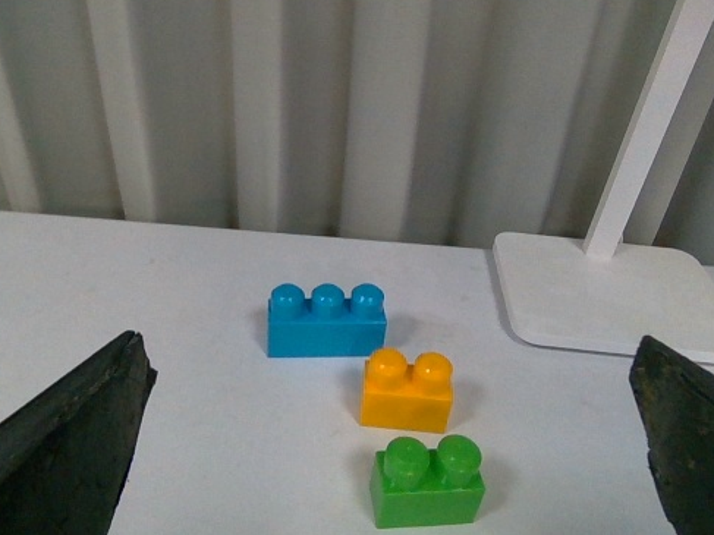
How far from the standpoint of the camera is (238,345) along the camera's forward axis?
1.669 ft

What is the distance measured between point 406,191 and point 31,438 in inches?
24.46

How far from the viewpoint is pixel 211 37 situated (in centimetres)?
60.9

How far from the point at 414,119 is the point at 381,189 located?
93 millimetres

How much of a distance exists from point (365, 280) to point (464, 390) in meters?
0.163

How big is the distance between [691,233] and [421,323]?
39.3 centimetres

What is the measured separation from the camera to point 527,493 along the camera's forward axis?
1.353 feet

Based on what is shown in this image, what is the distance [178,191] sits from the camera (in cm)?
69.3

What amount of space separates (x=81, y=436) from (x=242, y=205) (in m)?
0.645

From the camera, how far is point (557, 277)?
60.8 centimetres

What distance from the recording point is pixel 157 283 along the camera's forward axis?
0.567 m

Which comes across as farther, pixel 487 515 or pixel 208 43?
pixel 208 43

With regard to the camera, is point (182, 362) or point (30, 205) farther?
point (30, 205)

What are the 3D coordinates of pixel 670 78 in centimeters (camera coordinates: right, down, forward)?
(27.2, -16.4, 51.1)

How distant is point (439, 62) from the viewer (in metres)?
0.610

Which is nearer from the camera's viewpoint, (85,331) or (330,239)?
(85,331)

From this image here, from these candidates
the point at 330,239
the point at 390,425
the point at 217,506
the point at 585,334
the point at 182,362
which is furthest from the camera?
the point at 330,239

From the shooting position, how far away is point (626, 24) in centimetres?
60.0

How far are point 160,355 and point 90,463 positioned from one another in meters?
0.435

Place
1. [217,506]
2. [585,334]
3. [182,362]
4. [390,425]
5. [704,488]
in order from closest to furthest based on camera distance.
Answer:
[704,488], [217,506], [390,425], [182,362], [585,334]

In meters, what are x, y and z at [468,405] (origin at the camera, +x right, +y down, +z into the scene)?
(0.088, 0.109, 0.474)

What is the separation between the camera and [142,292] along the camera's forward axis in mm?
556

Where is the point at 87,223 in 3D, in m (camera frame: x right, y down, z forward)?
(-0.302, -0.049, 0.638)
